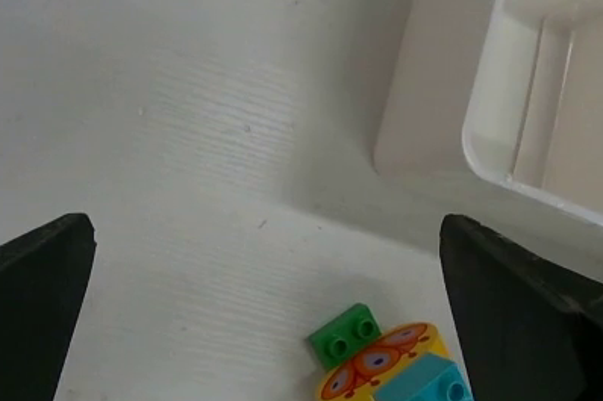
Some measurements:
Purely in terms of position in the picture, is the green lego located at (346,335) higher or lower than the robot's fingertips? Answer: lower
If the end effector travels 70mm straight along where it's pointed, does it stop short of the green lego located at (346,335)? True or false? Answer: false
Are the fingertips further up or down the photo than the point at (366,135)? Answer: down
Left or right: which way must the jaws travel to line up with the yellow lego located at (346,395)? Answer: right
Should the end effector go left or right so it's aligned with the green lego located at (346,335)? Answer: right
